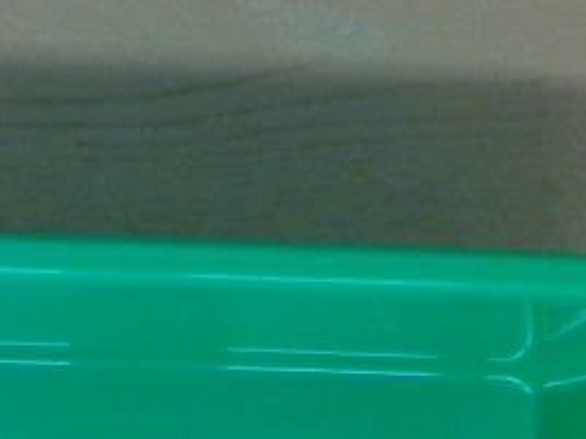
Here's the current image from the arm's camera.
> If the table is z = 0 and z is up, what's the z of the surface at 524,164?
Approximately 0.0 inches
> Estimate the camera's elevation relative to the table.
Approximately 18.6 inches
